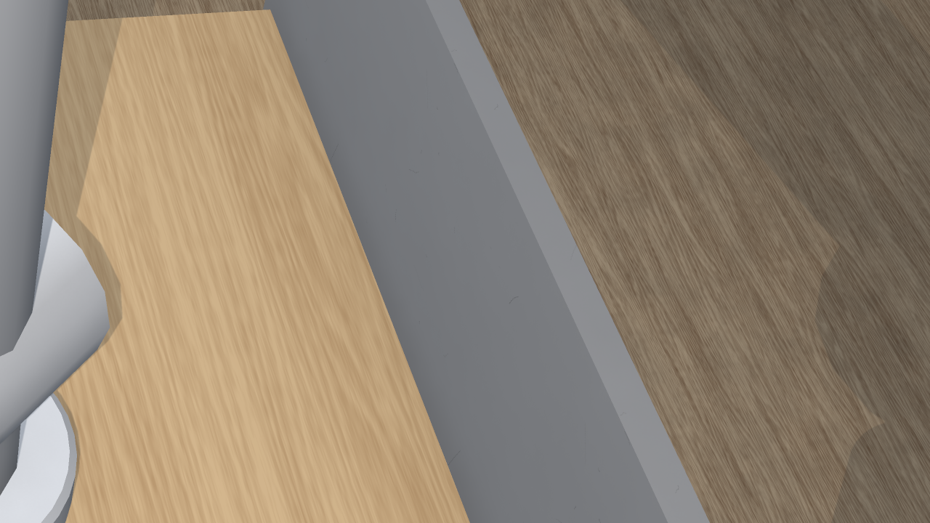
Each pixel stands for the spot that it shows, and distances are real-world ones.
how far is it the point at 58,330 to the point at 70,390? The direct distance between the point at 58,330 and the point at 70,390 works out to 0.175 meters.
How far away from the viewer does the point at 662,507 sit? Relative to the camera, the point at 662,507 sits at a depth of 0.722 meters.
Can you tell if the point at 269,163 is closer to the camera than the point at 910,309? yes
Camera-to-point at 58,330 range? Looking through the camera, the point at 58,330 is about 0.743 meters away.
